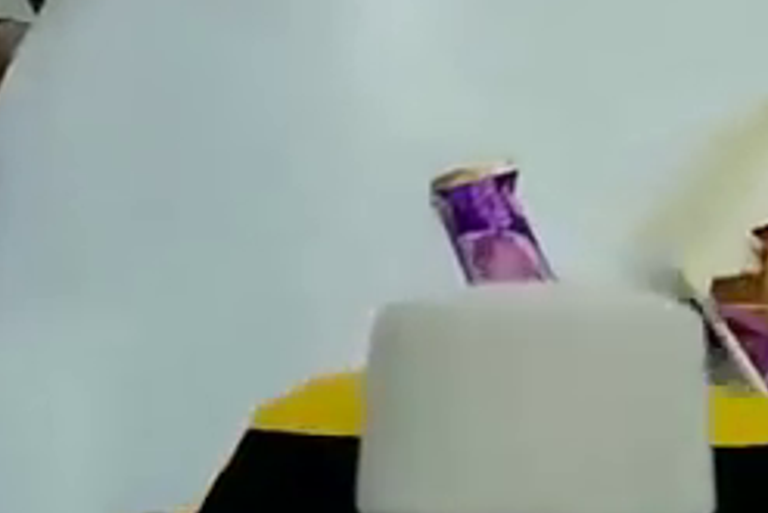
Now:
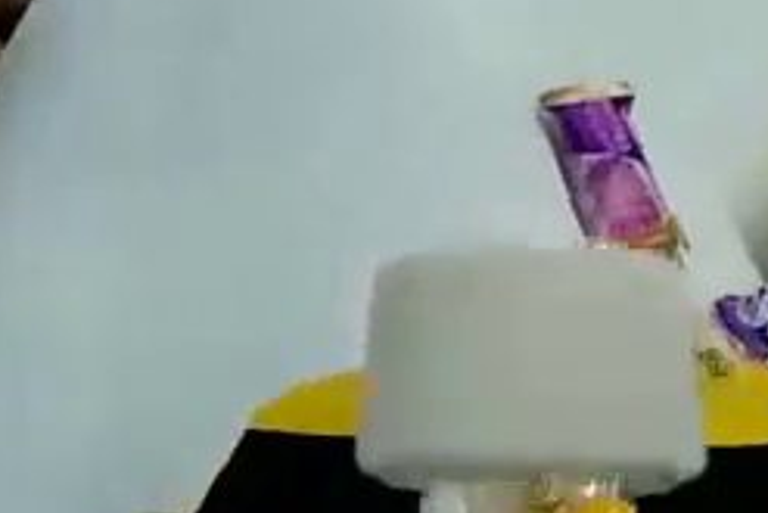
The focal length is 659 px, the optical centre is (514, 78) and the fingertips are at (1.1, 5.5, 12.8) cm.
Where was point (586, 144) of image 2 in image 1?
[471, 223]
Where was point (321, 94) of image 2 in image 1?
[244, 197]
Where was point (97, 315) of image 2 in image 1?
[69, 407]
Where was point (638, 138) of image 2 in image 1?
[520, 211]
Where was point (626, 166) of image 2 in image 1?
[507, 240]
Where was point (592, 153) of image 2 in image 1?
[476, 231]
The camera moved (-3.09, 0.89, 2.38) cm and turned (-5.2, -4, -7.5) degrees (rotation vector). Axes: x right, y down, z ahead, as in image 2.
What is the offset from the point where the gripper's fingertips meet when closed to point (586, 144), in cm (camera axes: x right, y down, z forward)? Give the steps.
Match in image 1: (471, 223)
Lens distortion: small
Without the rotation = (471, 223) rotated by (5.2, 4, 7.5) degrees = (503, 157)
Disparity in x = 503 - 586 = -83 px
Pixels from centre = 503 - 514 = -11 px
Depth = (focal length * move right - pixels from centre * move ahead) / disparity = (659 * (-3.09) - (-11) * 2.38) / (-83) = (-2036.31 - (-26.18)) / (-83) = -2010.13 / (-83) = 24.2 cm
Right of the camera = (x - centre x) * depth / focal length = (586 - 514) * 24.2 / 659 = 2.6 cm
Down from the camera = (y - centre y) * depth / focal length = (144 - 78) * 24.2 / 659 = 2.4 cm
From the fingertips = (right, down, depth) - fingertips = (2.6, 2.4, 24.2) - (1.1, 5.5, 12.8) = (1.5, -3.1, 11.4) cm
Would the fingertips close on that exact spot? no
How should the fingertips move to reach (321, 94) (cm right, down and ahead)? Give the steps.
Match in image 1: (244, 197)
Lens distortion: too large to triangulate
Estimated depth ~ 28.4 cm
Right of the camera ~ -8.6 cm
Down from the camera ~ 0.7 cm
From the fingertips = (right, down, depth) - fingertips = (-8.6, 0.7, 28.4) - (1.1, 5.5, 12.8) = (-9.7, -4.8, 15.6) cm
Would the fingertips close on that exact spot? no
